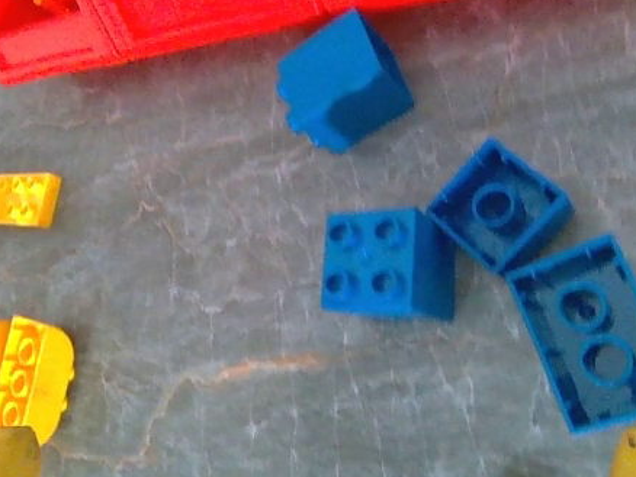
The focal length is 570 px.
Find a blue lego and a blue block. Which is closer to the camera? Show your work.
Blue lego: at (343, 87), depth ≈ 20.5 cm
Blue block: at (498, 209), depth ≈ 18.4 cm
Compare the depths: 18.4 < 20.5
Closer to the camera: blue block
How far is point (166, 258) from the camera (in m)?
0.28
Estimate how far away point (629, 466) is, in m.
0.09
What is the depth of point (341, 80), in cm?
20.6
